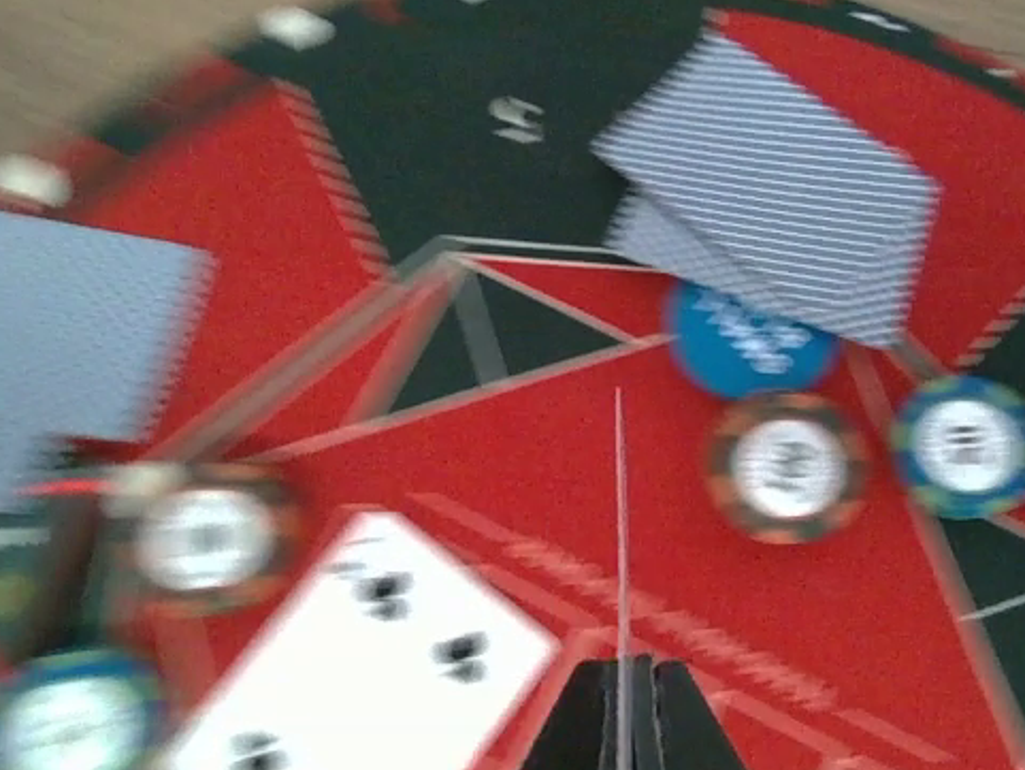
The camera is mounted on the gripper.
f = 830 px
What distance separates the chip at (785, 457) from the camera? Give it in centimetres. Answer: Somewhere near 22.4 centimetres.
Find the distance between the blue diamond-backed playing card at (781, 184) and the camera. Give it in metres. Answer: Roughly 0.255 metres from the viewpoint.
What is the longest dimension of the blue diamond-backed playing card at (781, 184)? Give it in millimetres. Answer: I make the blue diamond-backed playing card at (781, 184) about 101 millimetres.
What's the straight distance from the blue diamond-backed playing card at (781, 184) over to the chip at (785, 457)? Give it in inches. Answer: approx 3.4 inches
